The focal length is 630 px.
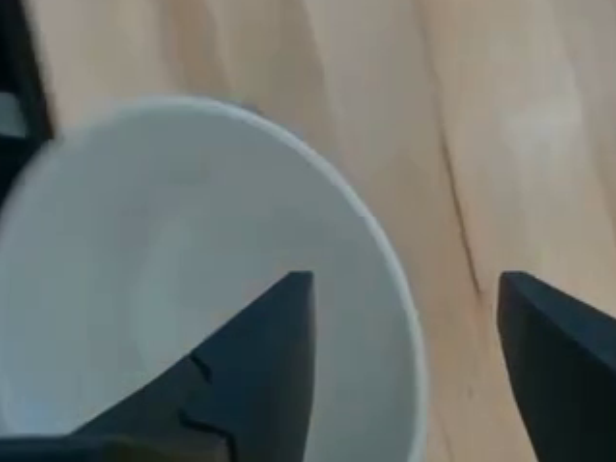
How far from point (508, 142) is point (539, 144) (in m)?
0.011

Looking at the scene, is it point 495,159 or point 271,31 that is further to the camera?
point 271,31

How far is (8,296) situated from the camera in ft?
0.844

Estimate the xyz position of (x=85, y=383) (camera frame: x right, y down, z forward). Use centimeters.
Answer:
(-9.2, 6.3, 27.8)

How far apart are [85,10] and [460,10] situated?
0.188 m

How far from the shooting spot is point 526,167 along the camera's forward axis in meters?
0.229

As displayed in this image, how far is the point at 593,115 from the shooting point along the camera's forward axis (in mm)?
215

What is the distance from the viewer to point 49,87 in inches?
13.03

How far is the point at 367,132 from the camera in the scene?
25.6 cm

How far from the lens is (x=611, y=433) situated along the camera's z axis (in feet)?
0.230

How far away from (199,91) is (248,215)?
0.063 meters

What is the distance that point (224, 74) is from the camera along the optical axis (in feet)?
0.928

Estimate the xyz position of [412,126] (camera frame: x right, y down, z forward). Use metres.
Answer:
(0.042, -0.042, 0.247)

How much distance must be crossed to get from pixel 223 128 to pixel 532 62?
115 millimetres

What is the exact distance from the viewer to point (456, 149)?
24.0 centimetres

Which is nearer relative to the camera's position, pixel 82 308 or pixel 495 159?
pixel 495 159

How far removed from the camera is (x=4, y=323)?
0.259 metres

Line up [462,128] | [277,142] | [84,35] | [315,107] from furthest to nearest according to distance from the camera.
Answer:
[84,35], [315,107], [462,128], [277,142]

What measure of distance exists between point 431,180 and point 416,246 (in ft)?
0.090

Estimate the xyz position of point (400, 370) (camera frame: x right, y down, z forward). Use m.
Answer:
(0.031, 0.046, 0.211)

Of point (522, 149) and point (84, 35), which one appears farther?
point (84, 35)

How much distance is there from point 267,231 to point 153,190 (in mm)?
50

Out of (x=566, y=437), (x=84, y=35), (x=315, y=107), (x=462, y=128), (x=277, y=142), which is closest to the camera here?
(x=566, y=437)
